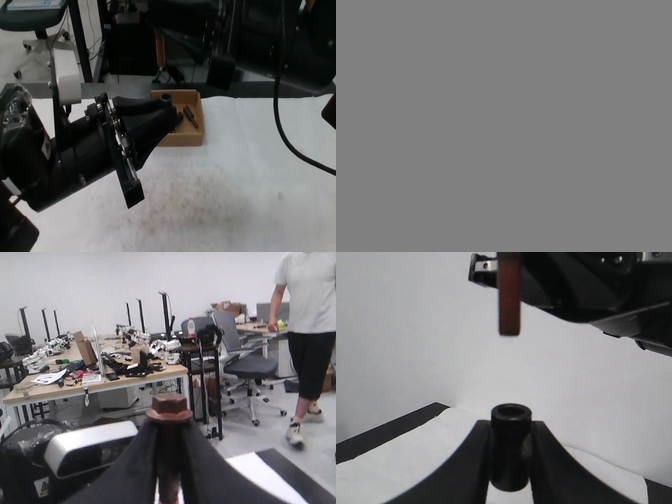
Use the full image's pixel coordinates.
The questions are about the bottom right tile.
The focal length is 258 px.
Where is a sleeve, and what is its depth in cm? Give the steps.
Location: (510, 447)
Opposite edges: (512, 403), (512, 491)
Span in the image = 491 - 403 = 88 px
Physical span: about 3.5 cm
Distance = focal length * physical span / span in the image = 258 * 3.5 / 88 = 10.3 cm
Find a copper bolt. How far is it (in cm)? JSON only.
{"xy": [509, 297], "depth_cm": 9.7}
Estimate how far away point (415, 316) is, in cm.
80.8
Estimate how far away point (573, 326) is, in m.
0.612
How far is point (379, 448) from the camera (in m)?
0.588
